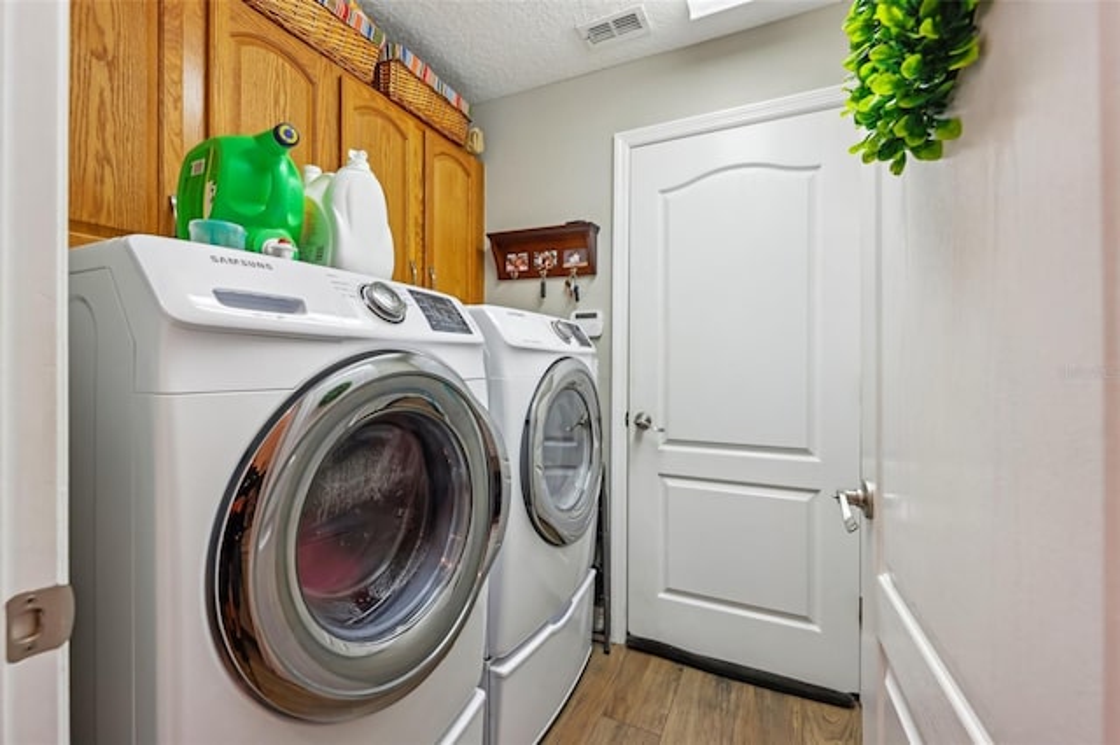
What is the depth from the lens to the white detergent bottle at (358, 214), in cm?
113.5
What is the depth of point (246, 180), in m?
0.970
